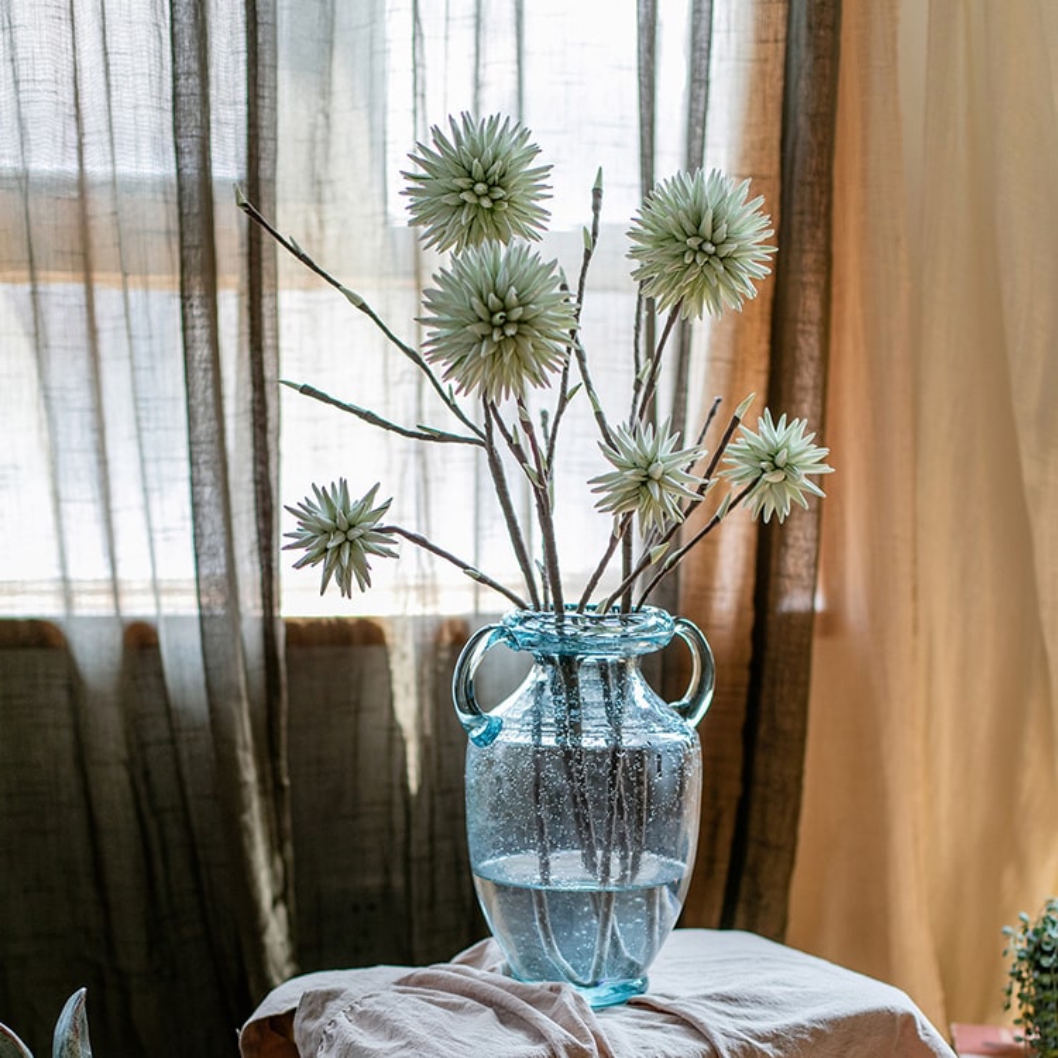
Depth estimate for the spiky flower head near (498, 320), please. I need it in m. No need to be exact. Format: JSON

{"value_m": 1.4}

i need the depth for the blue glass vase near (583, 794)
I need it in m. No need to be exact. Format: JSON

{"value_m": 1.5}

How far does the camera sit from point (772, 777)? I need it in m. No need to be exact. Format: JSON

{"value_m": 2.0}

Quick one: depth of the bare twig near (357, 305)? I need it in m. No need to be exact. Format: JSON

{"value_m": 1.5}

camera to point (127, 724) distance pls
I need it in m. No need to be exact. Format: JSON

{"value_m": 1.9}

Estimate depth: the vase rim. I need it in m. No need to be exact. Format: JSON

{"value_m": 1.5}

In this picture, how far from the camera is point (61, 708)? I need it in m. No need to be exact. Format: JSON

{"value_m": 1.9}

